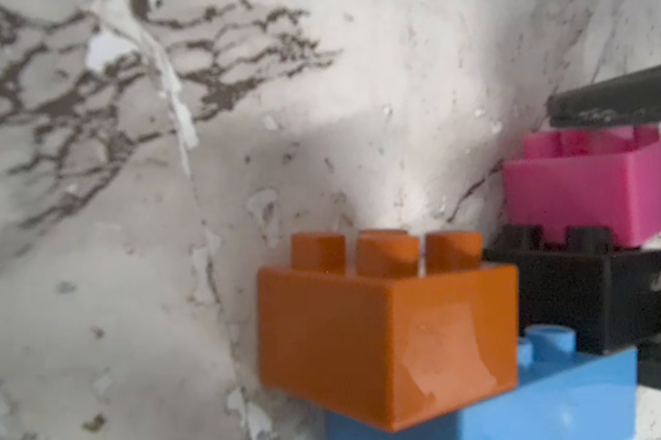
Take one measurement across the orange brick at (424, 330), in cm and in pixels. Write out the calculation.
True span ~ 4.2 cm
Endpoints: (259, 330), (517, 330)
Span in the image = 517 - 259 = 258 px
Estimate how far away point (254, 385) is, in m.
0.107
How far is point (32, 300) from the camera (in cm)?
8.3
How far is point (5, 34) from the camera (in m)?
0.080
